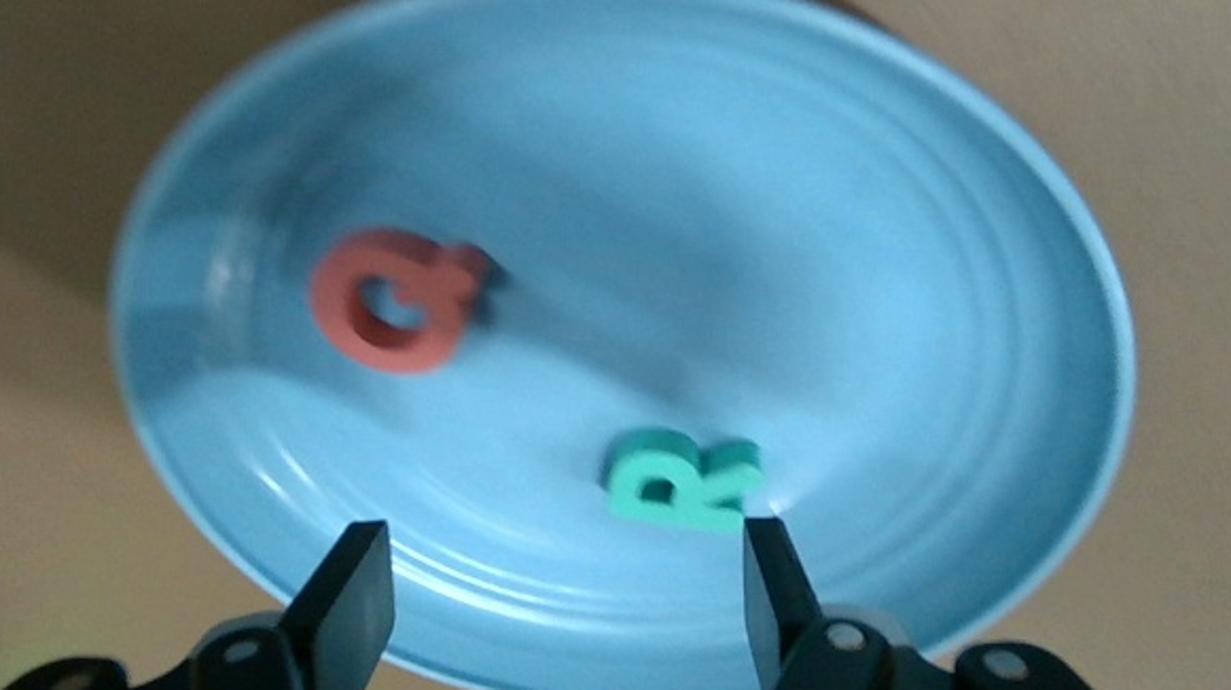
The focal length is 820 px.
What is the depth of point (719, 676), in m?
0.218
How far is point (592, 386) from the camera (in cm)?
18.2
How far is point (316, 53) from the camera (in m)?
0.120
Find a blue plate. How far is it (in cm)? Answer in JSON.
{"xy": [912, 267], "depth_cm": 15.8}
